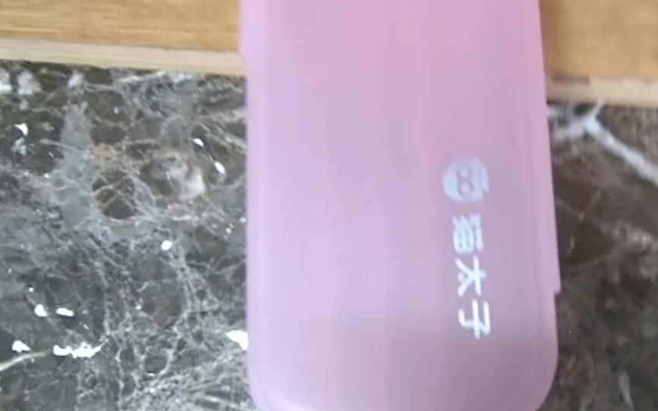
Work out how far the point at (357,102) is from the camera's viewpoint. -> approx. 5.3 inches
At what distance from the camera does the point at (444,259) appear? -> approx. 4.6 inches
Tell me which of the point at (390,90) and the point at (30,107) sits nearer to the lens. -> the point at (390,90)
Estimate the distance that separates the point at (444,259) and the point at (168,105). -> approx. 5.2 inches
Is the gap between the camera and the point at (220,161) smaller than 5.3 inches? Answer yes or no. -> no
